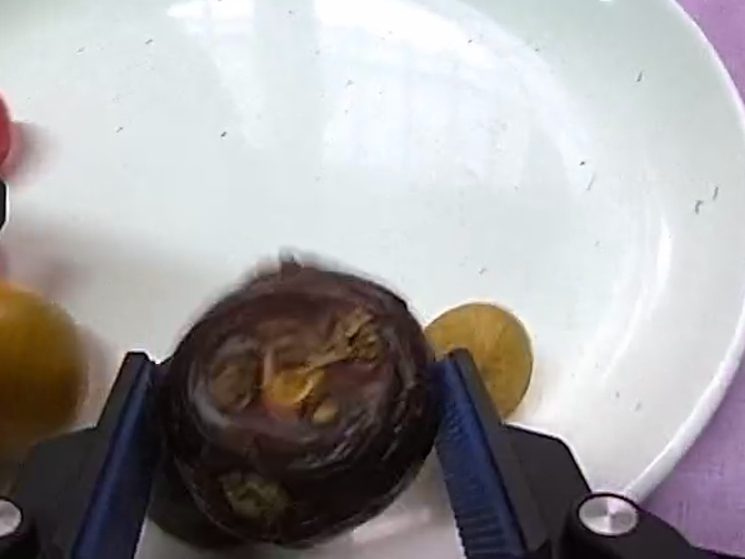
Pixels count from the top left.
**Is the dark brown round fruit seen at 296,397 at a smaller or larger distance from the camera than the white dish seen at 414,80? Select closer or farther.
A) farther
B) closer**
B

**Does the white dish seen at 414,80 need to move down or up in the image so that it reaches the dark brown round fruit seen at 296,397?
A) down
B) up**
A

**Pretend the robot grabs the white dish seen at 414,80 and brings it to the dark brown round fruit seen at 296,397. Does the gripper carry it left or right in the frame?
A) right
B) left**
B

